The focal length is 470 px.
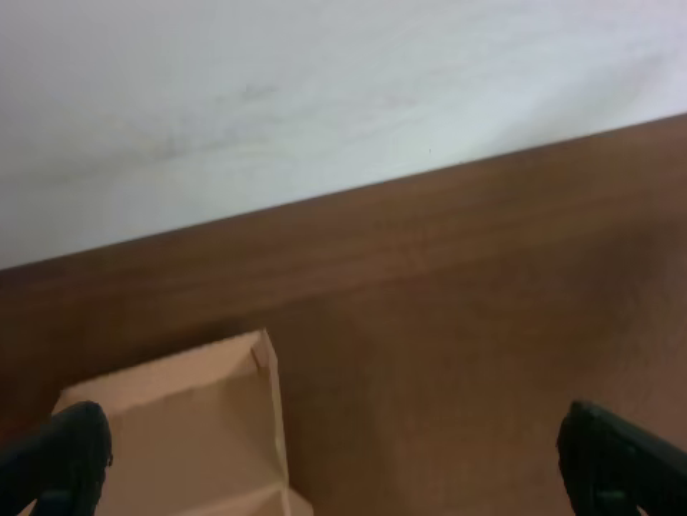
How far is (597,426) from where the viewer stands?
8.3cm

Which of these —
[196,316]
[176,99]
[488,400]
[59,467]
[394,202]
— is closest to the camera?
[59,467]

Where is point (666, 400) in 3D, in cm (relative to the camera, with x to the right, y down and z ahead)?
(29.4, 13.0, 42.1)

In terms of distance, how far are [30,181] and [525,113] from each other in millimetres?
592

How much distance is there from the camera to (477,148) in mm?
606

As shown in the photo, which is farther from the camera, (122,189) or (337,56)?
(122,189)

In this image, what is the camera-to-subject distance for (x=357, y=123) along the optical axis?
541mm

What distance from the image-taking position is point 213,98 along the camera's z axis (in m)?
0.48

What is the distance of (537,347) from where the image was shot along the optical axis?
466 millimetres

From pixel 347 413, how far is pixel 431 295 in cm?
15.7

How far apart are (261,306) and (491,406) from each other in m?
0.27

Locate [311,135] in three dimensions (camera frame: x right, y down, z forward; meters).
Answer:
(-0.038, -0.143, 0.543)

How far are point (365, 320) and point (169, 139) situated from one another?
29.5 centimetres

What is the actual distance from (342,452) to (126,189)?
15.46 inches

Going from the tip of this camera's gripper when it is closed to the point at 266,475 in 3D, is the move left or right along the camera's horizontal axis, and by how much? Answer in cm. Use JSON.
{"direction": "left", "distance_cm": 5.5}

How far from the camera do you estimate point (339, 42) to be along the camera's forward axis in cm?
45.7

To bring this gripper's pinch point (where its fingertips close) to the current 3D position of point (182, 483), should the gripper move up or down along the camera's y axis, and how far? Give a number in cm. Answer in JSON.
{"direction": "down", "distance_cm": 14.3}

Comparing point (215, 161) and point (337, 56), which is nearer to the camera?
point (337, 56)

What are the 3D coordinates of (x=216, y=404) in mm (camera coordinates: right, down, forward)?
(-117, 135, 426)

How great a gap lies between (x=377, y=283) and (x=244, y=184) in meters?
0.21

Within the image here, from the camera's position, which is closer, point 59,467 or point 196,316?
point 59,467

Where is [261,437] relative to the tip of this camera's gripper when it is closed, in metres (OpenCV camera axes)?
(-0.066, 0.114, 0.285)

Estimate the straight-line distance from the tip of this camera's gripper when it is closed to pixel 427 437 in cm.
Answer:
37.3

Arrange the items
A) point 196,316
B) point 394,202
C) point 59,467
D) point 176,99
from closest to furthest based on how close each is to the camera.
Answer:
1. point 59,467
2. point 176,99
3. point 196,316
4. point 394,202

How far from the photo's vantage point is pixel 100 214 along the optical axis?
0.58 m

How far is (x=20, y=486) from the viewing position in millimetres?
69

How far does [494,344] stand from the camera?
1.557 feet
